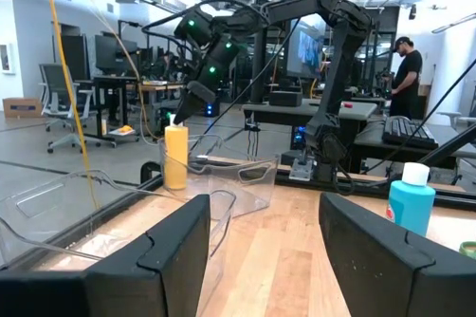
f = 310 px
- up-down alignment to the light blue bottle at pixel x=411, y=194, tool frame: down 121 mm
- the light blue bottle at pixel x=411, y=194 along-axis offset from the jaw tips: 233 mm
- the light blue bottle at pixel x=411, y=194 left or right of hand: right
